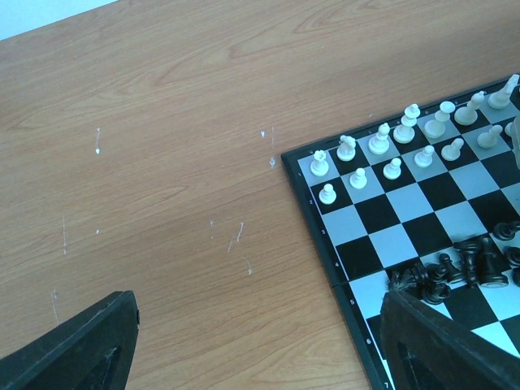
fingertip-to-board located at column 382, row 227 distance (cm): 21.9
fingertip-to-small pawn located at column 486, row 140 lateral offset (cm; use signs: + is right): 21.2
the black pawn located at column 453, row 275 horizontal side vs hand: right
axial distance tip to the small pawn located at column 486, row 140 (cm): 21.9
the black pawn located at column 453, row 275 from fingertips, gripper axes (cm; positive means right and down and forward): [15.3, 8.9, 12.7]
